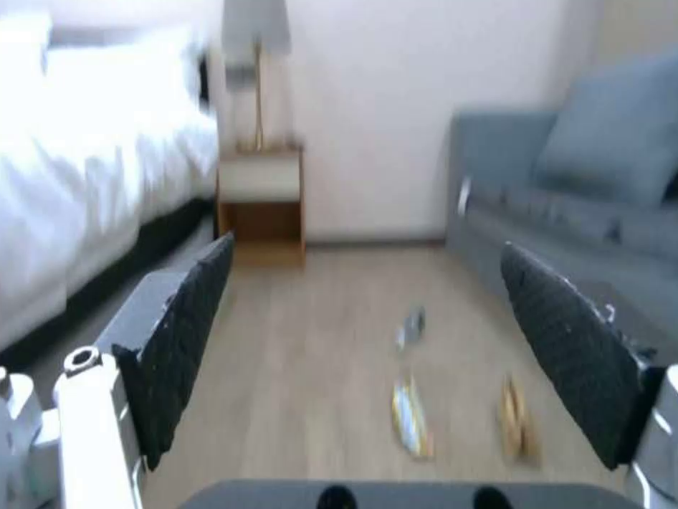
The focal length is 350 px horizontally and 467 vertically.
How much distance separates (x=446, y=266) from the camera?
177.4 centimetres

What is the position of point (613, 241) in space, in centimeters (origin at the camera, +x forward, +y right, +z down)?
(85.8, 68.0, -2.5)

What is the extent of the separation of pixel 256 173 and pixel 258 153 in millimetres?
70

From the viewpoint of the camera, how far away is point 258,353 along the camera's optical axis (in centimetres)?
107.6

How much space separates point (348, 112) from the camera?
6.230 ft

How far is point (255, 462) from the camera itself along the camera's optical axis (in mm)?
726

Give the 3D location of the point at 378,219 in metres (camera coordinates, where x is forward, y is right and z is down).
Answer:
(2.015, 0.227, -0.150)

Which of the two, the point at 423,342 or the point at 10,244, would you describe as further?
the point at 423,342

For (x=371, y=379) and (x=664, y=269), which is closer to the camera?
(x=664, y=269)

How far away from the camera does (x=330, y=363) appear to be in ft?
3.384

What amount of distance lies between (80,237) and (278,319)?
2.295 feet

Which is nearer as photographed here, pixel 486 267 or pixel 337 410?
pixel 337 410

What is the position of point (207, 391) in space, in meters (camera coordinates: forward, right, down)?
(0.920, -0.344, 0.269)

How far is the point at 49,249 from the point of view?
57.8 centimetres

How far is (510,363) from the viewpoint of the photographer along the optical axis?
103.3 cm

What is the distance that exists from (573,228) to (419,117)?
1090mm

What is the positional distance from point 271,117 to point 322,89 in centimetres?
29.9

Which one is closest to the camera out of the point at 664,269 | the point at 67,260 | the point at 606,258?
the point at 67,260

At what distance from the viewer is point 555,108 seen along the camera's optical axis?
71.01 inches

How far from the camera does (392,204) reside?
200.3cm

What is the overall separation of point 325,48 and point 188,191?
958 millimetres

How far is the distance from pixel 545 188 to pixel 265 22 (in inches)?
54.39

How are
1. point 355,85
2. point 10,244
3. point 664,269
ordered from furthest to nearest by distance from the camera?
point 355,85
point 664,269
point 10,244
